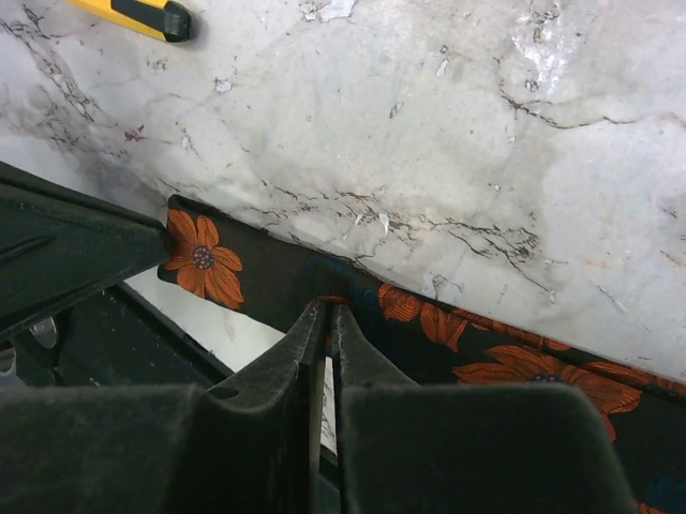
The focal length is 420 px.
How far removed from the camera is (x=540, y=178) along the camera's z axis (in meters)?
0.115

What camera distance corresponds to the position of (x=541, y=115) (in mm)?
112

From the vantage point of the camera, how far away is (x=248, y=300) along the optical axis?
0.167 metres

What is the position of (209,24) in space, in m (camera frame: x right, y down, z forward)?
(-0.051, -0.089, 0.156)

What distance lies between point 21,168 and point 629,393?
30.9 centimetres

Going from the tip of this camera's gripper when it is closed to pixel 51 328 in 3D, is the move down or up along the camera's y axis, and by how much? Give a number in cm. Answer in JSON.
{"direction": "down", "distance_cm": 2.2}

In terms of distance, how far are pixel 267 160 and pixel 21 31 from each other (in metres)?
0.166

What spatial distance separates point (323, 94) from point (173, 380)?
164mm

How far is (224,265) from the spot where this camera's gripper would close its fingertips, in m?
0.050

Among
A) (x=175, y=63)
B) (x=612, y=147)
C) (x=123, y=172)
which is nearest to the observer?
(x=612, y=147)

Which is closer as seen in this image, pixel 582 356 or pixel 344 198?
pixel 582 356

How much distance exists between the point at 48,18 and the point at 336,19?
0.524 ft

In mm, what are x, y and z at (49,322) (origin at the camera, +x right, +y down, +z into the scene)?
(-179, 38, 250)

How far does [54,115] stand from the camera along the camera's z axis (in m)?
0.215

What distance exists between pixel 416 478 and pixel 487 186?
0.349 ft

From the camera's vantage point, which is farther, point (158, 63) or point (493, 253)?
point (158, 63)

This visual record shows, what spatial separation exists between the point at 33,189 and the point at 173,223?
48 millimetres

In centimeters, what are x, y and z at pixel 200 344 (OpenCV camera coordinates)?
(-6.9, 4.0, 20.0)

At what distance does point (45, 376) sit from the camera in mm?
275

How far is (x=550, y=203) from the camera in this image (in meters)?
0.115

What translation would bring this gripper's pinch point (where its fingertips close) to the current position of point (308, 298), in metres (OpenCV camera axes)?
(-0.008, -0.005, 0.005)

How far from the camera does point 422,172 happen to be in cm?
13.0

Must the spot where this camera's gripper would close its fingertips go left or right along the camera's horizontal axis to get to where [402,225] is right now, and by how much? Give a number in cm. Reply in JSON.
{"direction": "right", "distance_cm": 2.4}

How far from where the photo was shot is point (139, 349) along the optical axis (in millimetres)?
226

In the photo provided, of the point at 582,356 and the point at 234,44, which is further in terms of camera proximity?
the point at 234,44

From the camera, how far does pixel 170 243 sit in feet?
0.527

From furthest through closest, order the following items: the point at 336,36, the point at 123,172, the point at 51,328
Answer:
the point at 51,328 → the point at 123,172 → the point at 336,36
